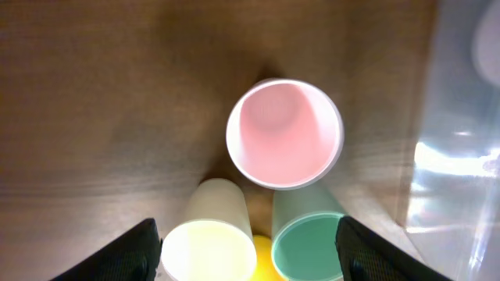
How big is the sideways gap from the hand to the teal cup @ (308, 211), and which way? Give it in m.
0.045 to the right
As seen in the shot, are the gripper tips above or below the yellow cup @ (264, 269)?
above
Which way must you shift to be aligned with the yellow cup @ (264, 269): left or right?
right
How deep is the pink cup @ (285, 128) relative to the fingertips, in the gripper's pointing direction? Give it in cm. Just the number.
15.7
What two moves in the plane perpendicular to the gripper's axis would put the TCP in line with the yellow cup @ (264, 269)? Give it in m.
0.014 to the right, 0.155 down
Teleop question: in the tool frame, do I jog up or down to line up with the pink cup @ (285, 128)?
down
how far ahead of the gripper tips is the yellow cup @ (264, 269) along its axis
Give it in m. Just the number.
0.100
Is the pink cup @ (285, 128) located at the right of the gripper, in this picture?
yes
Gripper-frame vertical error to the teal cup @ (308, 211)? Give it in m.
0.063 down
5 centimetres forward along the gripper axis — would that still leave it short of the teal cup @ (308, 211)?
yes
